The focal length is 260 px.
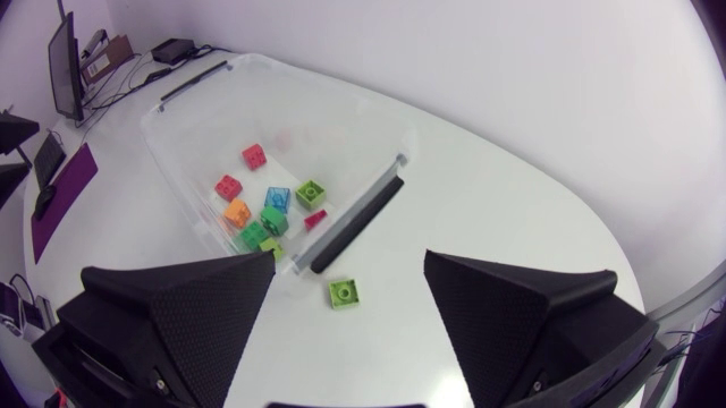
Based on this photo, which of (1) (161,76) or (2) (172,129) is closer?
(2) (172,129)

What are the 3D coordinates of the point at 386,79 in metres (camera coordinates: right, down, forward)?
(0.075, -0.250, 0.539)

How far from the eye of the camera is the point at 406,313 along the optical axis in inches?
11.37

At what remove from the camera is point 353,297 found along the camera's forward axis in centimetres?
28.7

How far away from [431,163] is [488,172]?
114 mm

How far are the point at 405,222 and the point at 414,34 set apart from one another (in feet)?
1.164

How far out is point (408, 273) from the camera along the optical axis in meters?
0.320

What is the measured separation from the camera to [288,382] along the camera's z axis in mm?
232

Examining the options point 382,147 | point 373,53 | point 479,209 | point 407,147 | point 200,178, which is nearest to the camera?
point 407,147

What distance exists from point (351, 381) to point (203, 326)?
26.4cm

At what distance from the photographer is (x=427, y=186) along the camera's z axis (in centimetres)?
40.6

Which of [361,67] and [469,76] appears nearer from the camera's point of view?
[469,76]

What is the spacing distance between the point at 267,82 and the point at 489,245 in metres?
0.396

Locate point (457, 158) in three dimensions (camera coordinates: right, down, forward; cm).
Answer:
(19.4, -6.1, 44.7)

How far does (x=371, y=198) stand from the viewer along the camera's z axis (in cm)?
19.3

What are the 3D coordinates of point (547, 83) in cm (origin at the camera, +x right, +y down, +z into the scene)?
(34.7, -19.3, 33.4)

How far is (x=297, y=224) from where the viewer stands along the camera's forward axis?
35.5 cm

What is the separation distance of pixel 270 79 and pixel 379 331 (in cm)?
34.6

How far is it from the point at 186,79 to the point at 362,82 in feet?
1.773

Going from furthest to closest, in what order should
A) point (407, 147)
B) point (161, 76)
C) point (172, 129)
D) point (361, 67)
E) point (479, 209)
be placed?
point (161, 76) → point (361, 67) → point (479, 209) → point (172, 129) → point (407, 147)

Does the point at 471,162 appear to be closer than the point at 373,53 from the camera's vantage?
Yes

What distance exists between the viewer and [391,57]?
0.489m

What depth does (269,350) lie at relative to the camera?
254mm
